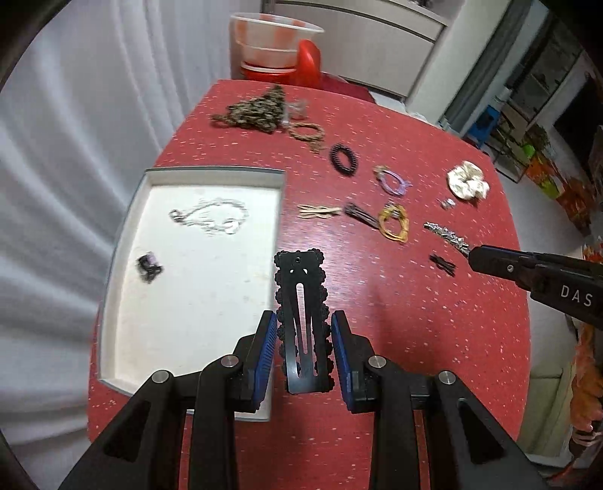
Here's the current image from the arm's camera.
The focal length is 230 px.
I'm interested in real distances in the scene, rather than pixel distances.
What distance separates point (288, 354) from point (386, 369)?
Around 0.057 metres.

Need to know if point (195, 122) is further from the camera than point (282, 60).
no

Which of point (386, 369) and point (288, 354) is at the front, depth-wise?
Point (386, 369) is closer to the camera.

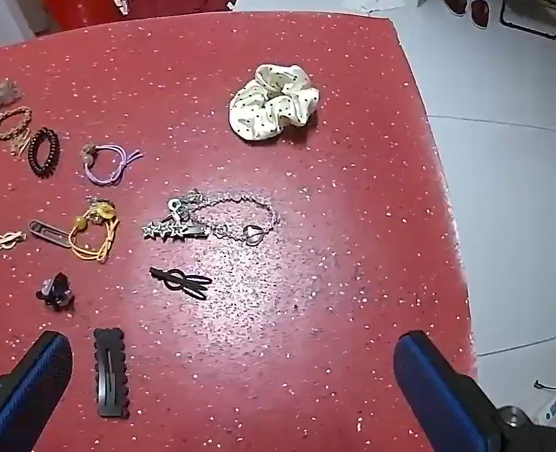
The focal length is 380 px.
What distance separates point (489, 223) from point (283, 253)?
Around 0.931 metres.

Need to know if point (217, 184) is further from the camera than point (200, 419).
yes

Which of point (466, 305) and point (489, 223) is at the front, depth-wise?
Point (466, 305) is closer to the camera.

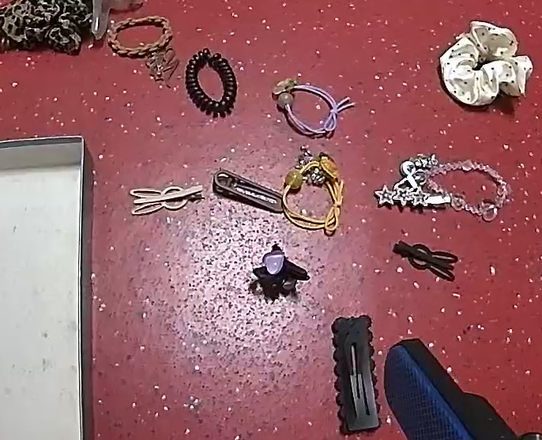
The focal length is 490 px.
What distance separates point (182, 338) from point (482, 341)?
Around 0.225 metres.

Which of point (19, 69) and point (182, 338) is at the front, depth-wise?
Point (182, 338) is closer to the camera.

